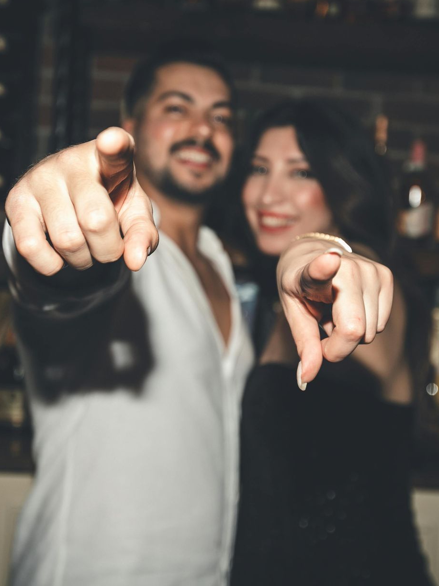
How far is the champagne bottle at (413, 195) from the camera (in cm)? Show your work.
Edges: (422, 140), (413, 239)
Real size ≈ 25.2 cm
Size in pixels = √((422 − 413)² + (239 − 140)²) = 99 px
Focal length ≈ 570 px
Distance = focal length × real size ÷ size in pixels = 570 × 25.2 ÷ 99 = 145.1 cm
